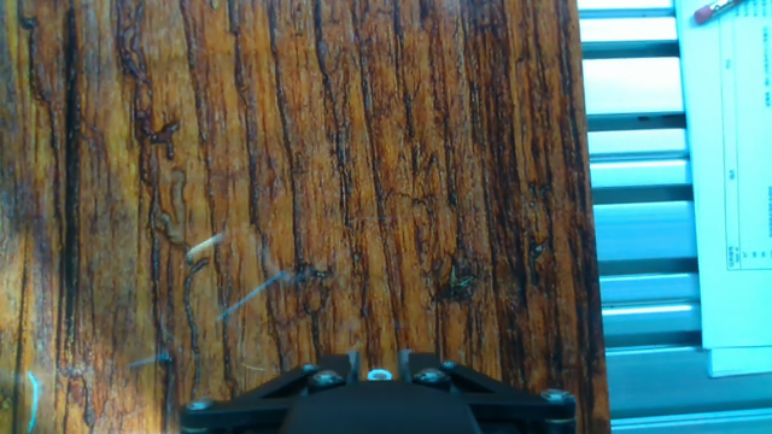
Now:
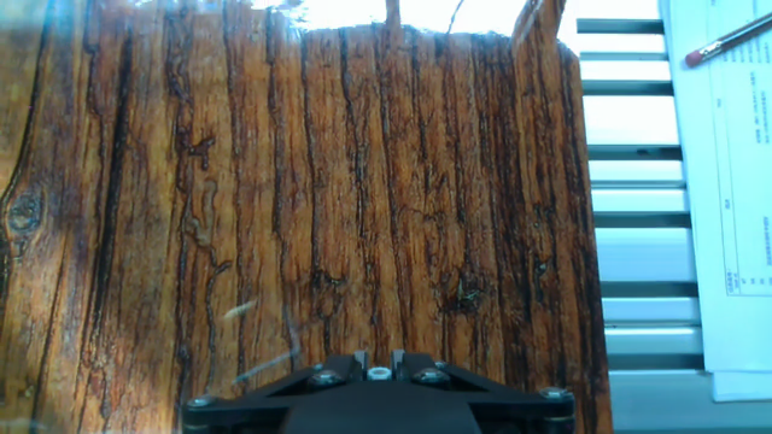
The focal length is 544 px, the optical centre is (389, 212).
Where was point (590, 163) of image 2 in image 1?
[589, 135]
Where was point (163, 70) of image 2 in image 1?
[114, 46]
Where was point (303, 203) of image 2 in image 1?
[282, 191]
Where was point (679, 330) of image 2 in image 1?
[678, 307]
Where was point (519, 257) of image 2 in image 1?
[514, 240]
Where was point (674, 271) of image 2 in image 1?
[674, 247]
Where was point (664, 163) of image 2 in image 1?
[666, 131]
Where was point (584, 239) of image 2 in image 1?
[582, 218]
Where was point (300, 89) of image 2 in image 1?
[271, 63]
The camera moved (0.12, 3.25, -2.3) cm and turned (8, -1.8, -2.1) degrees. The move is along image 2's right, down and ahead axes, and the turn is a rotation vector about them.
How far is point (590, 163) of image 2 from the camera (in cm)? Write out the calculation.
Match in image 1: (589, 135)
Lens distortion: small
Without the rotation = (589, 135) rotated by (-8, 1.8, 2.1) degrees = (608, 219)
Disparity in y = 219 − 163 = 56 px
Pixels from centre = 219 − 212 = 7 px
Depth = (focal length × move down − pixels from centre × move ahead) / disparity = (544 × 3.25 − 7 × (-2.3)) / 56 = (1768 − (-16.1)) / 56 = 1784.1 / 56 = 31.9 cm
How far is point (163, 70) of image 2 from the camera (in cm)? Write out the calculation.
Match in image 1: (114, 46)
Lens distortion: small
Without the rotation = (114, 46) rotated by (-8, 1.8, 2.1) degrees = (148, 119)
Disparity in y = 119 − 70 = 49 px
Pixels from centre = 119 − 212 = -93 px
Depth = (focal length × move down − pixels from centre × move ahead) / disparity = (544 × 3.25 − (-93) × (-2.3)) / 49 = (1768 − 213.9) / 49 = 1554.1 / 49 = 31.7 cm
